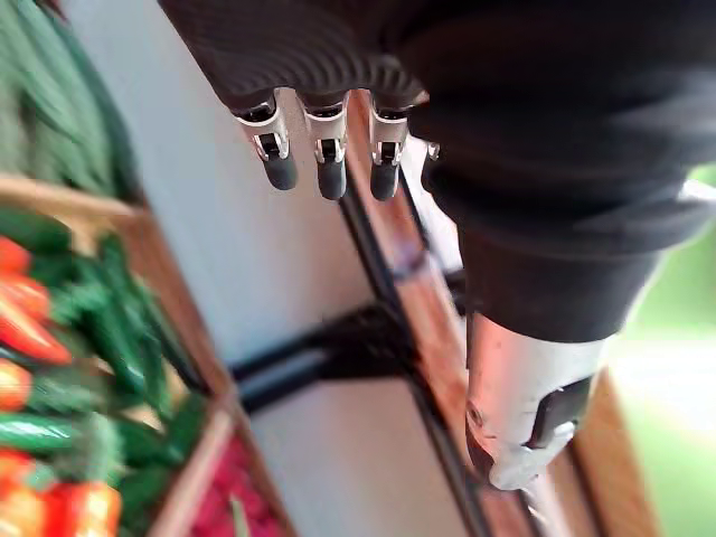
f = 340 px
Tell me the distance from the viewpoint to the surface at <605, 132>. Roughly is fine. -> 39 mm
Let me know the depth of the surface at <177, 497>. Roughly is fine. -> 333 mm
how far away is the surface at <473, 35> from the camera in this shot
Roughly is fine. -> 41 mm
